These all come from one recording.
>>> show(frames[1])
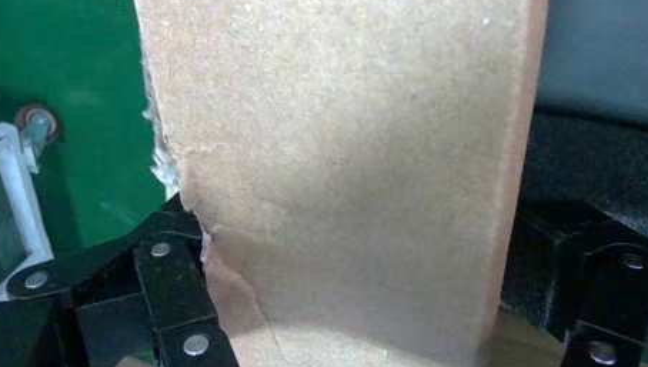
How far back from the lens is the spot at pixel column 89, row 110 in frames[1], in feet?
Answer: 4.6 ft
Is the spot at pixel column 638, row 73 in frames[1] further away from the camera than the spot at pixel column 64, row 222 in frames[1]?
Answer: no
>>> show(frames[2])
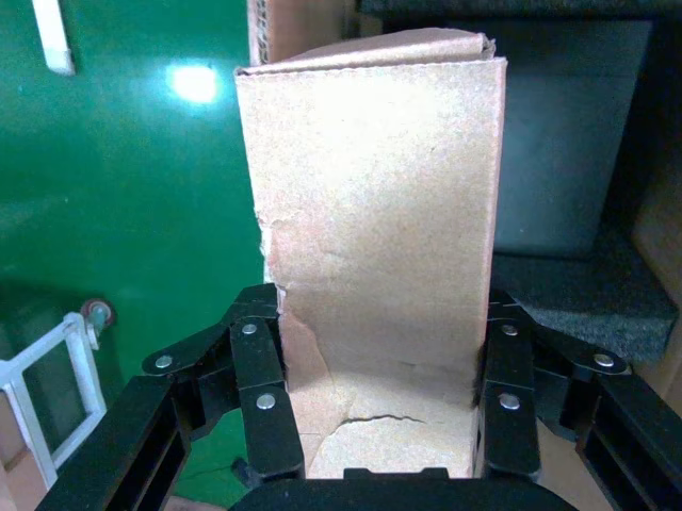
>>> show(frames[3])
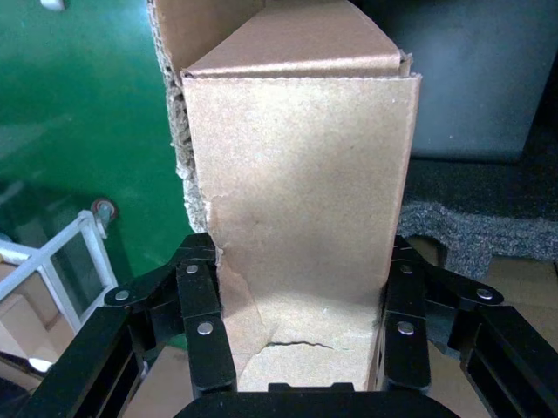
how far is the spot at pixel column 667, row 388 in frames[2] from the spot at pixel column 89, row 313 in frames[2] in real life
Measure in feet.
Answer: 4.9 ft
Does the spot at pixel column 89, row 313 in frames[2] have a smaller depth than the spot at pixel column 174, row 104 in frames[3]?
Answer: no
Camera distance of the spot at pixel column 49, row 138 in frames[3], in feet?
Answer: 4.6 ft
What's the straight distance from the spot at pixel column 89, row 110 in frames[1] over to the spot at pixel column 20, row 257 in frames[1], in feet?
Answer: 1.7 ft
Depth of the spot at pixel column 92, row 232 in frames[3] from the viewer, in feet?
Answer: 4.6 ft
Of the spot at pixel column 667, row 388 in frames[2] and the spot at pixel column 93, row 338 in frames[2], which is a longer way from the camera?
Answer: the spot at pixel column 93, row 338 in frames[2]
